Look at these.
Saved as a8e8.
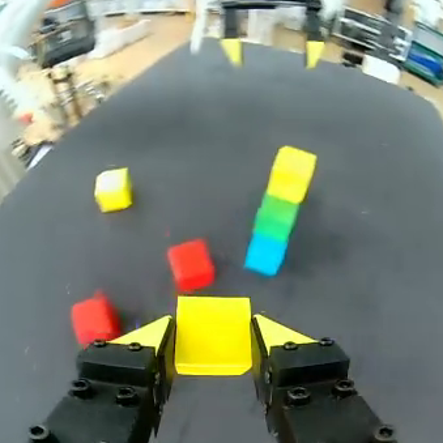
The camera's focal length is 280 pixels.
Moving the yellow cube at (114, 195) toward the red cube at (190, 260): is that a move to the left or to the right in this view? right
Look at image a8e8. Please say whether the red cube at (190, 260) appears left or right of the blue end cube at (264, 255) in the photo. left
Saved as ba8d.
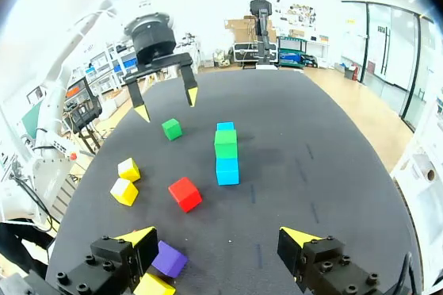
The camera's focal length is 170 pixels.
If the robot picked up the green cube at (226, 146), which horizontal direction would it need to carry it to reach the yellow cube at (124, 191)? left
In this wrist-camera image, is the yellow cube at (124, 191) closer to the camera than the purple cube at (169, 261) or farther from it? farther
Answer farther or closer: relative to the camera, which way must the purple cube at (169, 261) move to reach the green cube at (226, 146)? farther
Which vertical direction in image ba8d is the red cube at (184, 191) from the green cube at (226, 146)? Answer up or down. down
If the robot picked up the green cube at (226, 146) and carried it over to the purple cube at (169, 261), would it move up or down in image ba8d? down
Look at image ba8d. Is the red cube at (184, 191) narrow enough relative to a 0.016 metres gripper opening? no
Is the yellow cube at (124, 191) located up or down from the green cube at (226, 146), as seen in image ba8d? down
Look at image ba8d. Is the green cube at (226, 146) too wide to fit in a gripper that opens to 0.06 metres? no
